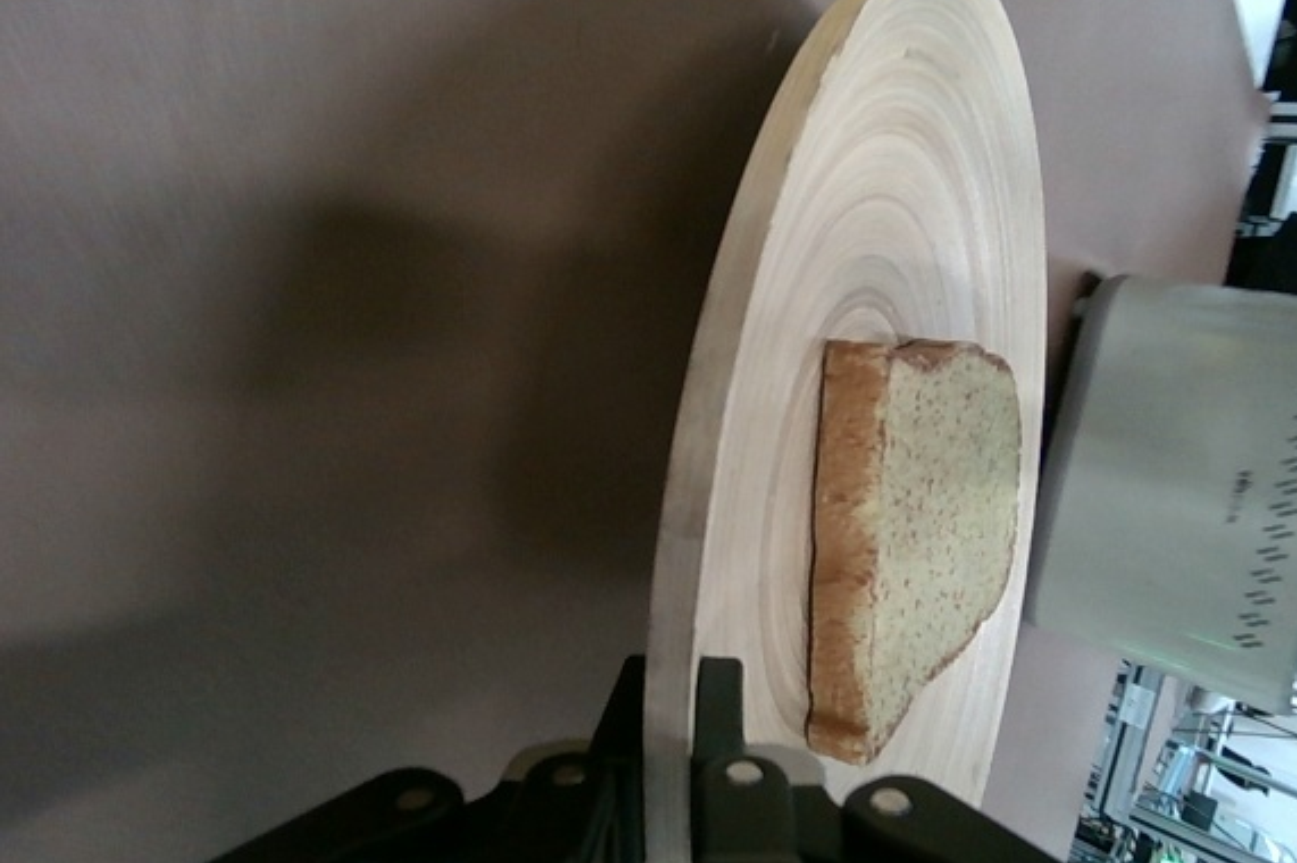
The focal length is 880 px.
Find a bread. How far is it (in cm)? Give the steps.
Pixel: (916, 487)
Endpoints: (907, 709), (922, 342)
Size in the image = sqrt((922 - 907)^2 + (709 - 342)^2) = 367 px
True size ≈ 11.4 cm
Distance = focal length * true size / size in the image = 880 * 11.4 / 367 = 27.3 cm
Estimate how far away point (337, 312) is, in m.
0.151
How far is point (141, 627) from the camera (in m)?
0.136
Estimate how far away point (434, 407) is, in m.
0.172
